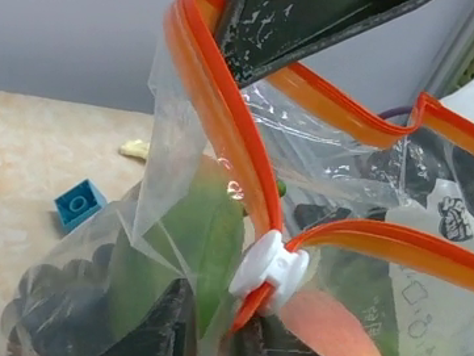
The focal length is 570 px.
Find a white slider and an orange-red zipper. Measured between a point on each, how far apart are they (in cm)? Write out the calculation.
White slider: pixel (272, 266), depth ≈ 11.8 cm
Orange-red zipper: pixel (433, 256), depth ≈ 15.0 cm
Difference across the image ≈ 4.6 cm
Depth difference = 15.0 - 11.8 = 3.2 cm
Straight-line distance = √(difference across the image² + depth difference²) = √(4.6² + 3.2²) = 5.6 cm
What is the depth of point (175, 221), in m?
0.157
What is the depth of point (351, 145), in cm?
22.7
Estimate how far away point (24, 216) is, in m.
0.427
